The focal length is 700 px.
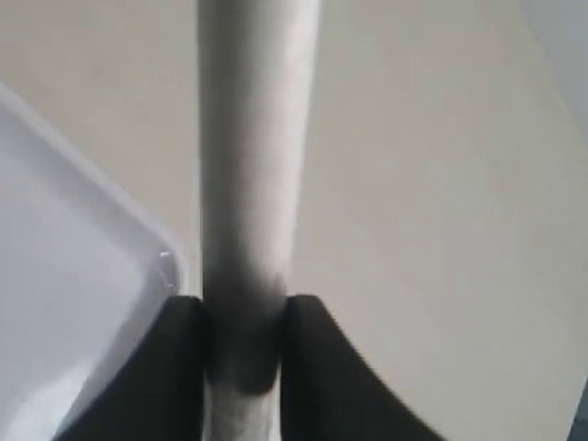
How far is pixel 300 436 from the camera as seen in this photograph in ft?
0.320

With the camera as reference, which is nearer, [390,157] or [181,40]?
[181,40]

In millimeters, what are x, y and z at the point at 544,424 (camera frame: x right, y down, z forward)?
(192, 156, 585)

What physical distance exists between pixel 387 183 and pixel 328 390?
1.150ft

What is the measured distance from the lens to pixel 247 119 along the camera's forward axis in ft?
0.260

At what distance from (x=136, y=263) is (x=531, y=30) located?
373mm

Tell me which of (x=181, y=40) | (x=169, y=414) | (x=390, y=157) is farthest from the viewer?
(x=390, y=157)

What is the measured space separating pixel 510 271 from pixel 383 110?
18.3 cm

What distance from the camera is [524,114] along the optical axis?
1.767 feet

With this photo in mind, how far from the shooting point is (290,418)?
0.105 m

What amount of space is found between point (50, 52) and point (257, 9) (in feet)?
0.761

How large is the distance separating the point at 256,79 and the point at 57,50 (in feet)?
0.752

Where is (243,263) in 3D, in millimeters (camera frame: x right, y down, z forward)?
(-7, 6, 95)

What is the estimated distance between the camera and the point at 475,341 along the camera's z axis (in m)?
0.510

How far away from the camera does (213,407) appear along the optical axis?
0.365 feet

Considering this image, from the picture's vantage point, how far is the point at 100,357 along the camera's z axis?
0.305 m

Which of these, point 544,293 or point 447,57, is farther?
point 544,293

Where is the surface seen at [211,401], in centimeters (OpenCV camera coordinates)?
(-1.3, 2.8, 11.1)

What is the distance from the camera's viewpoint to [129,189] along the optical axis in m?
0.307

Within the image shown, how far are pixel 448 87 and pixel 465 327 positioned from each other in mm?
163

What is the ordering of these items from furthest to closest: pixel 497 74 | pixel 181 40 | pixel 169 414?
pixel 497 74
pixel 181 40
pixel 169 414

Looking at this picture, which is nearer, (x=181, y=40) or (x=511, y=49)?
(x=181, y=40)

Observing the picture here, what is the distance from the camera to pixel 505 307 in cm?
53.5
